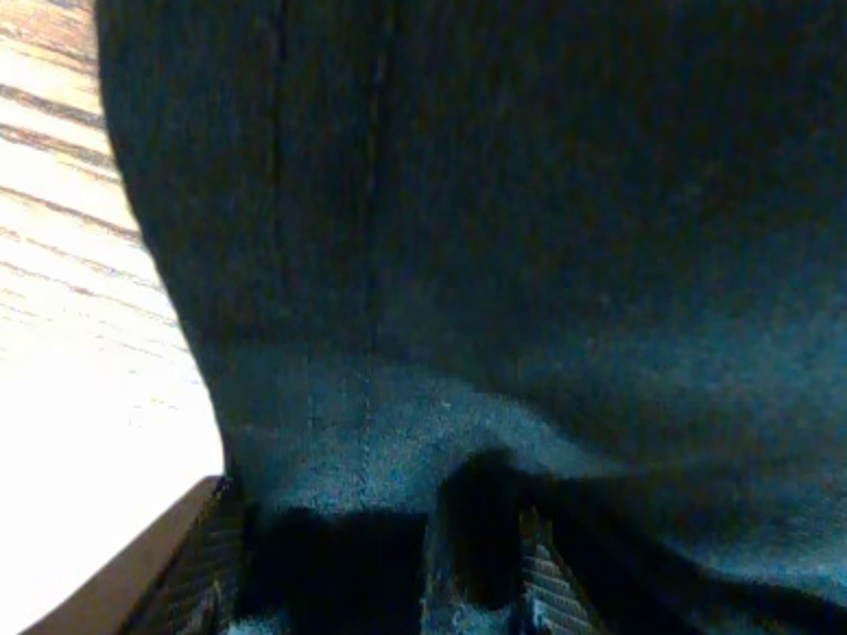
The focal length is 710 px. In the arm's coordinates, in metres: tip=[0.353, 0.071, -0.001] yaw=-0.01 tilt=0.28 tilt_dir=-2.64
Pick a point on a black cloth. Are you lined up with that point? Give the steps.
Black cloth: pixel (603, 177)
Spot straight below the gripper: (373, 514)
Offset right in the image ≈ 0.022 m
Offset up in the image ≈ 0.049 m
Image right, in the arm's axes = (cos(yaw), sin(yaw)) = (cos(-0.01), sin(-0.01)) = (1.000, -0.010)
Image up, in the arm's axes = (-sin(yaw), cos(yaw)) = (0.010, 1.000)
Move = offset right · image right + offset up · image up = 0.022 · (1.000, -0.010) + 0.049 · (0.010, 1.000) = (0.022, 0.049) m
New position = tip + move = (0.353, 0.071) + (0.022, 0.049) = (0.375, 0.120) m
Distance to move = √(0.022² + 0.049²) = 0.054 m
Lined up (within 0.02 m)? 0.054 ≥ 0.02, so no
